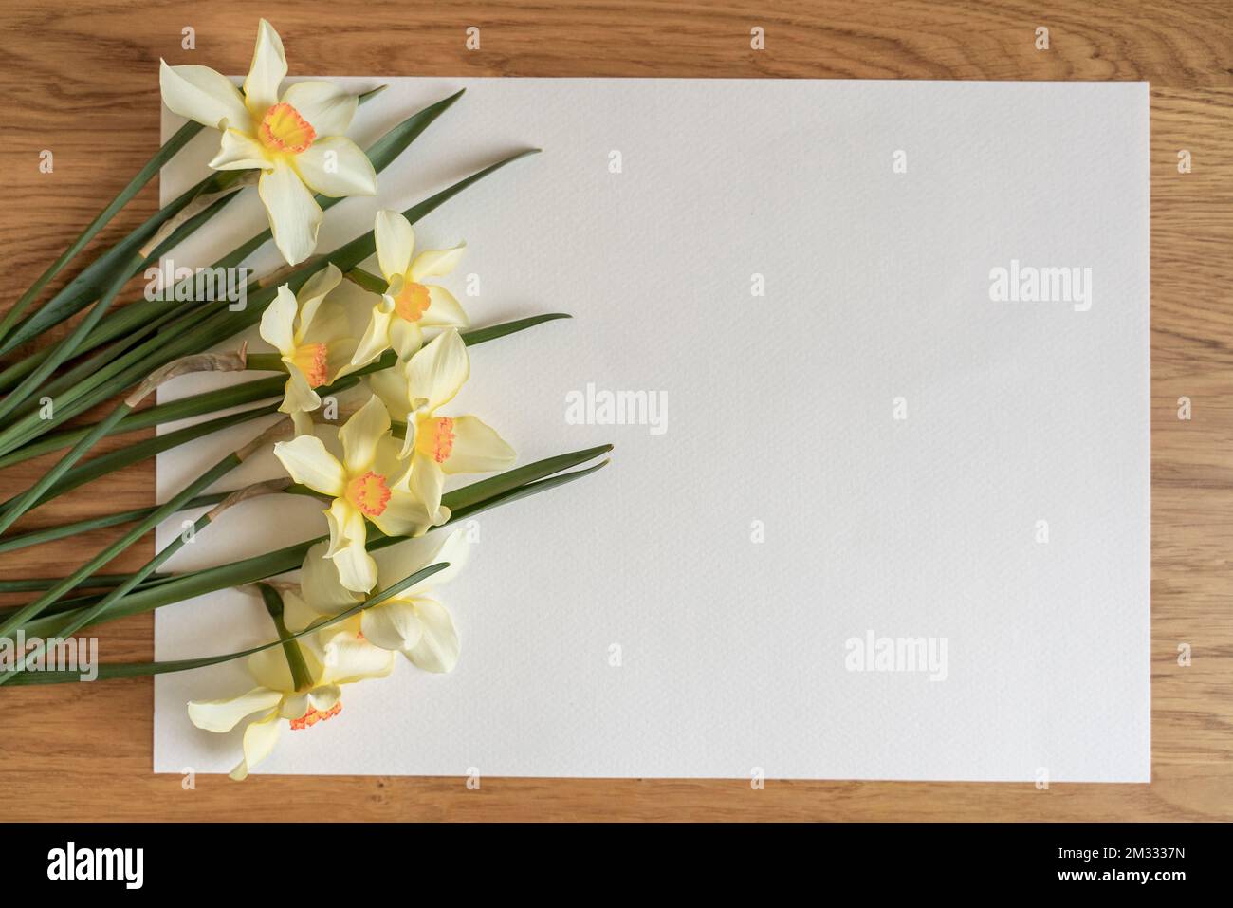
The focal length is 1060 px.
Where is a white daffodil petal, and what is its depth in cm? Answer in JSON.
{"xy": [290, 213], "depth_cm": 43.1}
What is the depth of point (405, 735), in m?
0.461
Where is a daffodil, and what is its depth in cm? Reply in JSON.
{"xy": [278, 137], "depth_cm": 42.9}
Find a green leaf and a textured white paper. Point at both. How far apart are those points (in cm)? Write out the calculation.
Green leaf: pixel (301, 549), depth ≈ 44.5 cm
Textured white paper: pixel (761, 440), depth ≈ 46.6 cm
Difference in the image plane ≈ 20.0 cm
Depth difference = 46.6 - 44.5 = 2.1 cm
Distance = sqrt(difference in the image plane^2 + depth difference^2) = sqrt(20.0^2 + 2.1^2) = 20.1 cm
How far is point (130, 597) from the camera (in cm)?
44.1
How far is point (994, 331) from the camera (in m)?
0.467
